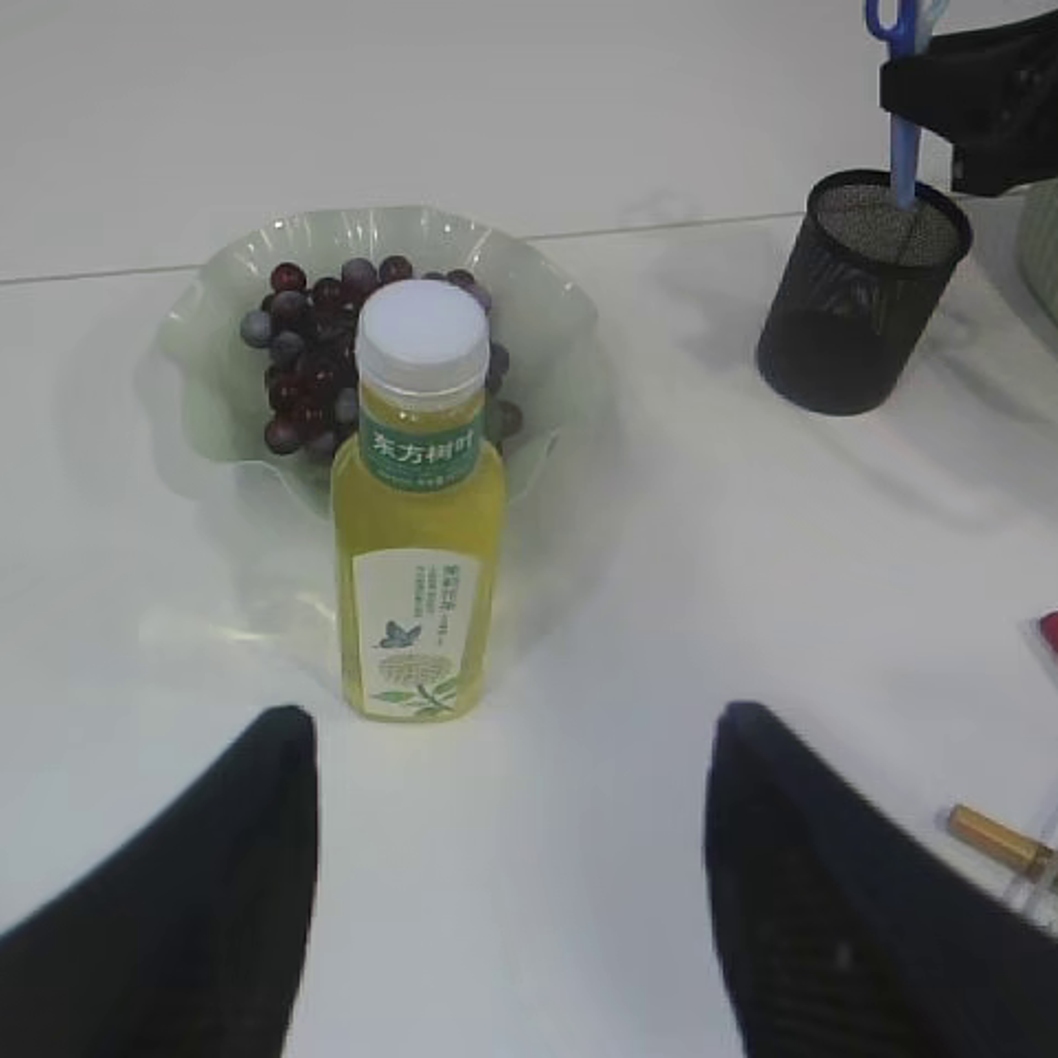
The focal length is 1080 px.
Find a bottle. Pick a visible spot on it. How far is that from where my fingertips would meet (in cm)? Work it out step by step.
Where the fingertips would meet: at (513, 778), depth ≈ 12.0 cm
Bottle: at (419, 479), depth ≈ 35.2 cm
Ahead = object depth - fingertip depth = 35.2 - 12.0 = 23.2 cm
Right of the fingertips ≈ -2.6 cm
Down from the fingertips ≈ -3.6 cm
Total distance = sqrt(ahead^2 + right^2 + down^2) = sqrt(23.2^2 + (-2.6)^2 + (-3.6)^2) = 23.6 cm
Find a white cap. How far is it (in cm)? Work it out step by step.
Location: (419, 347)
Edge pixels: (355, 344), (488, 344)
Apparent size = 488 - 355 = 133 px
True size ≈ 3.9 cm
Distance = focal length * true size / apparent size = 1080 * 3.9 / 133 = 31.7 cm
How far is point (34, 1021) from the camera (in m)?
0.064
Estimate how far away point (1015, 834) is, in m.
0.444
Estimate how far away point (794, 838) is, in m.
0.089
